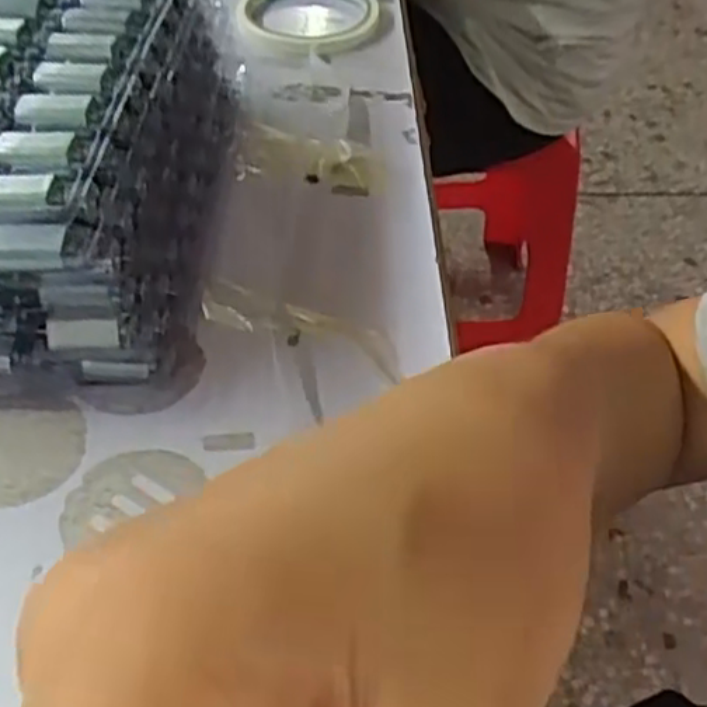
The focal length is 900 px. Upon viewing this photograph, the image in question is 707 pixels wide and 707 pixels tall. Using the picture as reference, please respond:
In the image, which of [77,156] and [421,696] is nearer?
[421,696]

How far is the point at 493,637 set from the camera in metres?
0.107

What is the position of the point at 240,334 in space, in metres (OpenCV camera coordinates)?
(-0.049, -0.008, 0.391)

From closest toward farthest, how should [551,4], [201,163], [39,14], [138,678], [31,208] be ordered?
1. [138,678]
2. [31,208]
3. [39,14]
4. [201,163]
5. [551,4]

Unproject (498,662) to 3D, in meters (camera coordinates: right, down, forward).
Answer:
(0.017, 0.036, 0.105)

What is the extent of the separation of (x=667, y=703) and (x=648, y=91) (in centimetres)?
158.0

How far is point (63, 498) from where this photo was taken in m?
0.340

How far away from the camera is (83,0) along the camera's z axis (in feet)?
1.311

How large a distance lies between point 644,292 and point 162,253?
1.202 metres

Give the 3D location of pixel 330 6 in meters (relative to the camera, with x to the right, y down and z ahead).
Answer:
(-0.015, -0.230, 0.594)

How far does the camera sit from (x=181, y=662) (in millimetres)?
89

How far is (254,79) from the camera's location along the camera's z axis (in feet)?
1.723

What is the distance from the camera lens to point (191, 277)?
41.6 cm

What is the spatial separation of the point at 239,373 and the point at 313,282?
0.496 ft

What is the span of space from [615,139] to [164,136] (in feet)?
4.735

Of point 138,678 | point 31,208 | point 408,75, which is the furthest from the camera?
point 408,75

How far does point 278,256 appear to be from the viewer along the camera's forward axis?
507mm

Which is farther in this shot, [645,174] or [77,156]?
[645,174]

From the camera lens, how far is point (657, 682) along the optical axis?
105.2 centimetres

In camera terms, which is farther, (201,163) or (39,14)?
(201,163)

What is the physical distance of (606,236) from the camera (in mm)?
1556

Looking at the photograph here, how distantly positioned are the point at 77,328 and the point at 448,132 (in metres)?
0.676

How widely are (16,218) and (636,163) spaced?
1.516 m
